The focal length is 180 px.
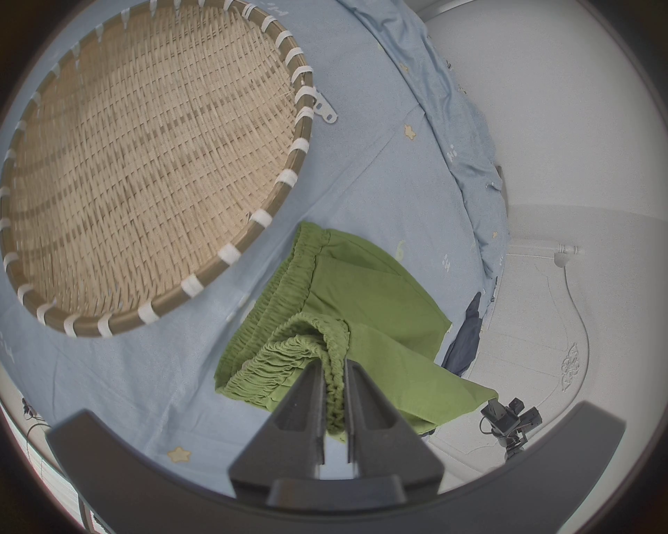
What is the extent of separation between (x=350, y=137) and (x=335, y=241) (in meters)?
0.145

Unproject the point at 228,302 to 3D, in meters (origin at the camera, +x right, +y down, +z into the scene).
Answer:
(-0.098, 0.033, 0.152)

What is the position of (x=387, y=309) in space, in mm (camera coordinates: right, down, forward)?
(74, 59, 241)

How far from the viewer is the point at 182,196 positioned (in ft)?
0.376

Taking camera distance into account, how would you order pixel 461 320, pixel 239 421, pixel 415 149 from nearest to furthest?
pixel 239 421
pixel 415 149
pixel 461 320

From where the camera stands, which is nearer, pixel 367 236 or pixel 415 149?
pixel 367 236

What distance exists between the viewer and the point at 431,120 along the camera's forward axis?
1.017 feet

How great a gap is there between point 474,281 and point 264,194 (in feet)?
2.411

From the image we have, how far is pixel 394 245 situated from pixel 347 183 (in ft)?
0.401

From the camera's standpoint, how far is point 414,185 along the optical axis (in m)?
0.292

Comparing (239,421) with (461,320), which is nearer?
(239,421)

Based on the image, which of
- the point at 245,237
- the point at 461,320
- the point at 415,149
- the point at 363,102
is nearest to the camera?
the point at 245,237

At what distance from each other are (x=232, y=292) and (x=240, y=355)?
0.060 m

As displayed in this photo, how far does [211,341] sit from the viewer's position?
0.475 ft

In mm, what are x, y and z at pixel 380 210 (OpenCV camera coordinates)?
(67, -83, 250)

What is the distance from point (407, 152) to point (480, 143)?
38.0cm

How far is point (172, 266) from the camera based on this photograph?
0.099 meters

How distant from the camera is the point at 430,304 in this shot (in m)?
0.352

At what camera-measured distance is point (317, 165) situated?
18.7 centimetres

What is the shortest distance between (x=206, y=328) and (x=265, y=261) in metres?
0.086

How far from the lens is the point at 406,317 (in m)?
0.274

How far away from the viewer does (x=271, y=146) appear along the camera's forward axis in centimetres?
13.2

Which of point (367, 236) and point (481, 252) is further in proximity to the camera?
point (481, 252)
